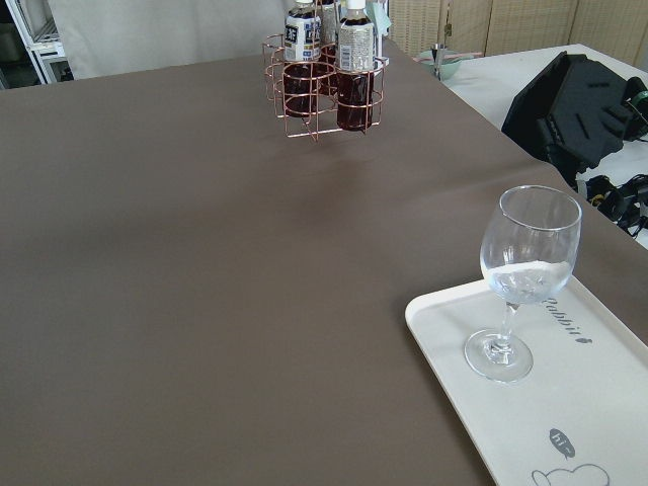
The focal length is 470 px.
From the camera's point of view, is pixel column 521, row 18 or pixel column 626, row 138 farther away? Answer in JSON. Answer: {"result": "pixel column 521, row 18"}
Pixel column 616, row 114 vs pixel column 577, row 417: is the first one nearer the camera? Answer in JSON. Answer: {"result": false}
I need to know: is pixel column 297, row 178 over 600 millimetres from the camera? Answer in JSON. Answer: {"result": true}
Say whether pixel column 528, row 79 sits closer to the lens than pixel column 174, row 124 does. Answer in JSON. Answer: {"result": false}
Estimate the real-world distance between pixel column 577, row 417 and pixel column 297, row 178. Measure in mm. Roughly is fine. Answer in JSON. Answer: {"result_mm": 550}
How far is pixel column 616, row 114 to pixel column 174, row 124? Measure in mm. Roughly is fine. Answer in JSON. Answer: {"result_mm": 898}
